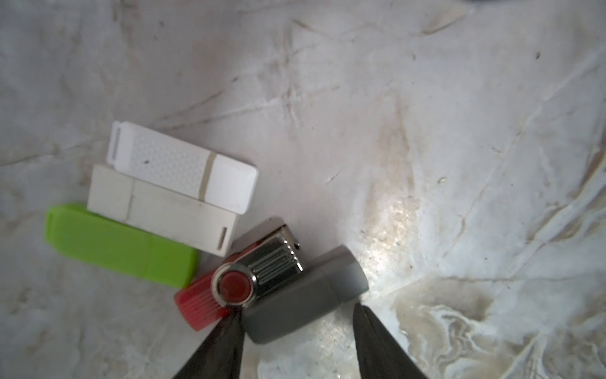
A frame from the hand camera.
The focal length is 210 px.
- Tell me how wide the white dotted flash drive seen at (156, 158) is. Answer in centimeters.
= 1.6
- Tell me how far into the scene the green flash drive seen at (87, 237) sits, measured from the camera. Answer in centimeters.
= 7.5
